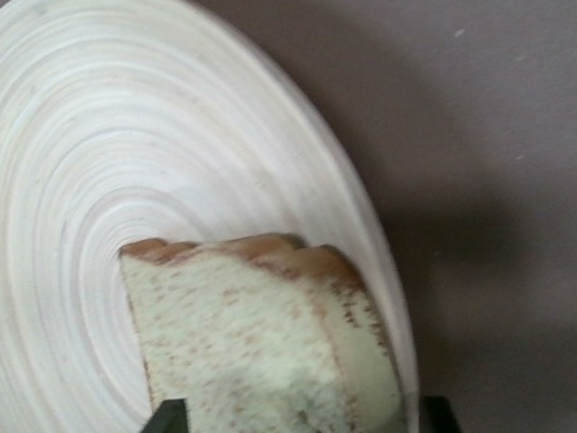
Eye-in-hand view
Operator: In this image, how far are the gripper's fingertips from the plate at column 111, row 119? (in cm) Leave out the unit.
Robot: 15.7
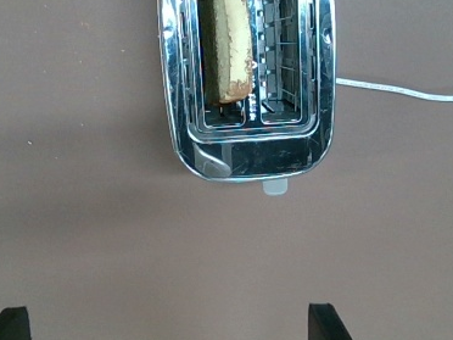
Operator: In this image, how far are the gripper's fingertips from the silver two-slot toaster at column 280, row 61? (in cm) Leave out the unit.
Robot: 39.4
